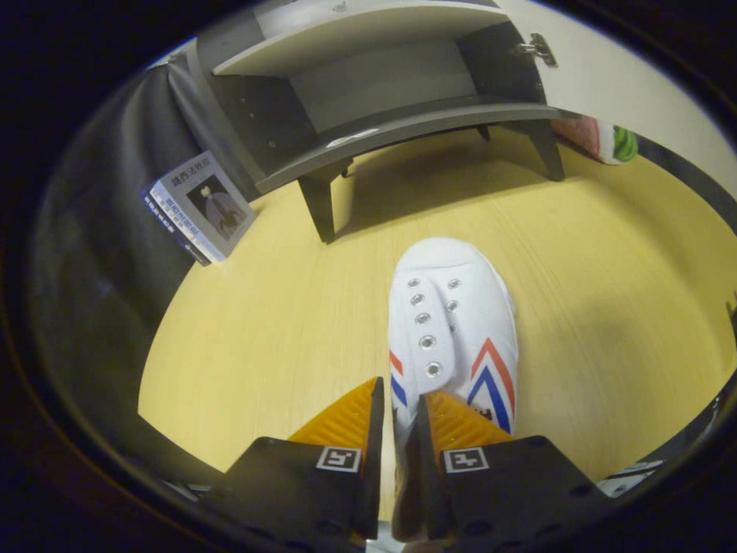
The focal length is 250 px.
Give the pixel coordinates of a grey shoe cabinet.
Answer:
(378,130)

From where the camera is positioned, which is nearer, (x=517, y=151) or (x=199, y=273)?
(x=517, y=151)

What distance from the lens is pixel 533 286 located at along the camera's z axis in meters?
0.172

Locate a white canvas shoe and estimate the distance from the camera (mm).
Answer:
[451, 322], 144 mm

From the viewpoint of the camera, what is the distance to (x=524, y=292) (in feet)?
0.566

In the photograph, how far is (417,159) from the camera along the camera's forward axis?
16.06 inches

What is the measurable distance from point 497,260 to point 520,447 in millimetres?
184

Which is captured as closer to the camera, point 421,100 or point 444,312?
point 444,312

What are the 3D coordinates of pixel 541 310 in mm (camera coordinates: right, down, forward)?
(129, 29, 156)

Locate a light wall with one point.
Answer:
(632,84)

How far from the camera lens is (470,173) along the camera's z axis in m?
0.316

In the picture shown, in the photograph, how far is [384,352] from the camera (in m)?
0.191

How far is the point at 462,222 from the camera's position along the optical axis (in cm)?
25.2

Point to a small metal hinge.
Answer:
[540,48]

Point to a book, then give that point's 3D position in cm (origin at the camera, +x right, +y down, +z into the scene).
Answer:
[206,207], at (-33.4, -15.9, 41.3)

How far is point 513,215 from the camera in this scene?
232mm

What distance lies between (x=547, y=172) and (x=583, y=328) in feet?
0.819

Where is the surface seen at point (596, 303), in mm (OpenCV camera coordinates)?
(175, 23, 135)

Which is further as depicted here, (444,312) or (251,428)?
(251,428)

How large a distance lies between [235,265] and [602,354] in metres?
0.510

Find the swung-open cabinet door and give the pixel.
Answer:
(601, 68)

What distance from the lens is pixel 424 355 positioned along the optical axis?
5.11 inches

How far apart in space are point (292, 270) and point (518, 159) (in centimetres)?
38.9
